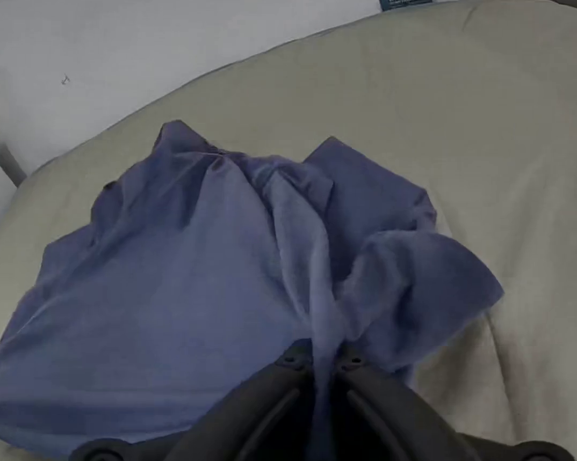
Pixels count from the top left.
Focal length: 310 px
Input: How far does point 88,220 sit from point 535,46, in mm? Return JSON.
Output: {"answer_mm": 726}
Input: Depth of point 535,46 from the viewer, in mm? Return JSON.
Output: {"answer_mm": 282}
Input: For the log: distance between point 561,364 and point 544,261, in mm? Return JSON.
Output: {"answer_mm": 66}
